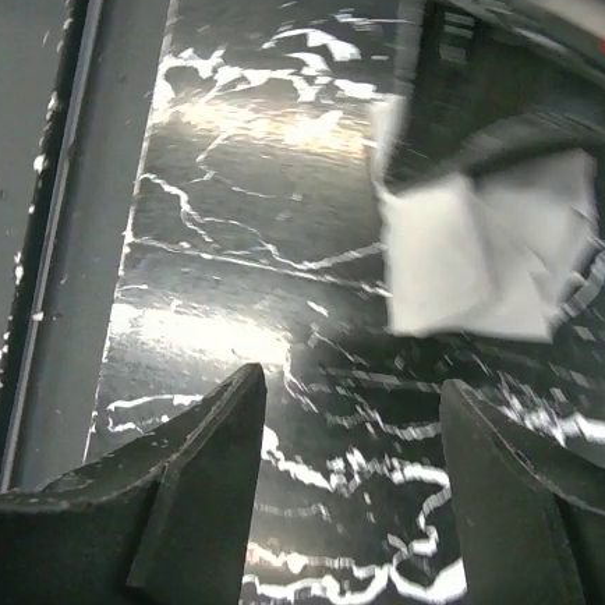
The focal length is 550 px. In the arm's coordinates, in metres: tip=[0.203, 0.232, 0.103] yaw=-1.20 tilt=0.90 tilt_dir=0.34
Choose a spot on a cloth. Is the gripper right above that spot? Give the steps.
Cloth: pixel (485, 255)
Where the gripper would land: (343, 370)
Gap right in the picture ≈ 0.060 m
Gap up in the picture ≈ 0.049 m
Picture right, in the arm's axes = (cos(yaw), sin(yaw)) = (cos(-1.20), sin(-1.20)) = (0.362, -0.932)
Picture up, in the arm's axes = (-sin(yaw), cos(yaw)) = (0.932, 0.362)
Move = gap right · picture right + gap up · picture up = 0.060 · (0.362, -0.932) + 0.049 · (0.932, 0.362) = (0.067, -0.038) m
Goal = tip + move = (0.203, 0.232) + (0.067, -0.038) = (0.270, 0.194) m
Length of the move = √(0.067² + (-0.038)²) = 0.077 m
Lined up (within 0.02 m)? 0.077 ≥ 0.02, so no
